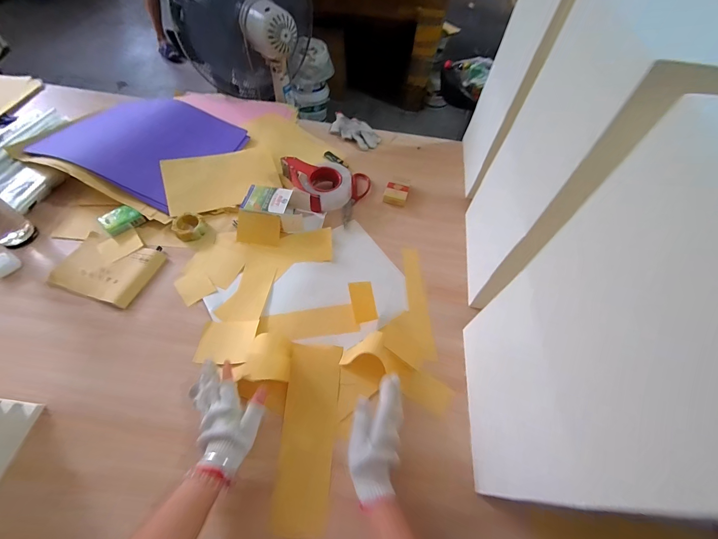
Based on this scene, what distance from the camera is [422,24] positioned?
2.09m

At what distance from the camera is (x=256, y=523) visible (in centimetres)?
44.9

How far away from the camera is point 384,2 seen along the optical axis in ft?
6.64

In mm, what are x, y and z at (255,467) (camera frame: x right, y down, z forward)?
(-158, 302, 479)

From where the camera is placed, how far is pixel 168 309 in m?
0.61

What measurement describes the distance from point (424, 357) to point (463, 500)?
22.1 centimetres

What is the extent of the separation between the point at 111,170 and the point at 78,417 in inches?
20.82

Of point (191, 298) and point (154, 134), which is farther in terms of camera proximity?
point (154, 134)

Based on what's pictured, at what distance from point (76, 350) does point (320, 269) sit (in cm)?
46.5

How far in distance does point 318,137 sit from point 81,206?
2.043 ft

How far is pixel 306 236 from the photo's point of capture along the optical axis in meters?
0.72

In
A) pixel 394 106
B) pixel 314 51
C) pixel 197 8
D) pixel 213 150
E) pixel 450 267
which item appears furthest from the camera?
pixel 394 106

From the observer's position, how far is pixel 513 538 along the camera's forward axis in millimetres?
448

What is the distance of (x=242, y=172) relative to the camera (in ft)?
2.63

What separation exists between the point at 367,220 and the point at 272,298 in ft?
0.99

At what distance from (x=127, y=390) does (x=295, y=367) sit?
0.941 ft

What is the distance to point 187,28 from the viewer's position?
1809 millimetres

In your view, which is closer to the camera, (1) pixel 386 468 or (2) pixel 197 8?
(1) pixel 386 468

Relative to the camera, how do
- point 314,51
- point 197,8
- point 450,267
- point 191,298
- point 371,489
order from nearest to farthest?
point 371,489 → point 191,298 → point 450,267 → point 197,8 → point 314,51

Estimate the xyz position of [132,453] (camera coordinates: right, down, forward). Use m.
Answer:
(-0.347, 0.282, 0.481)

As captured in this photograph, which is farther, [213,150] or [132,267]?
[213,150]

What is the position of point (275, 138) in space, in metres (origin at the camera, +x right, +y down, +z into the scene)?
(-0.241, -0.377, 0.901)

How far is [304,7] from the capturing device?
105.7cm
